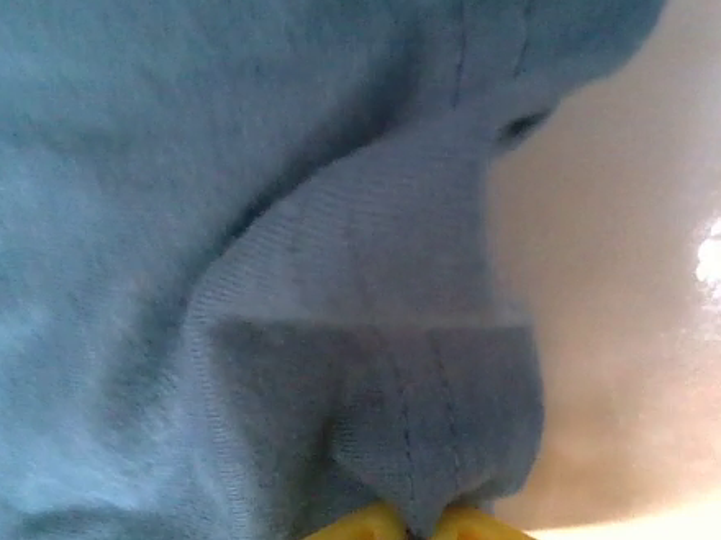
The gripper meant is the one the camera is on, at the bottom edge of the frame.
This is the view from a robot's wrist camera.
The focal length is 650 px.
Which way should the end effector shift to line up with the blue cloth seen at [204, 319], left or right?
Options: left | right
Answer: left
